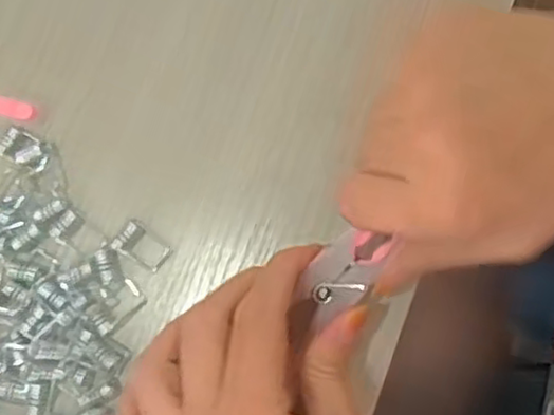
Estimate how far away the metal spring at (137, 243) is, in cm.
30.3
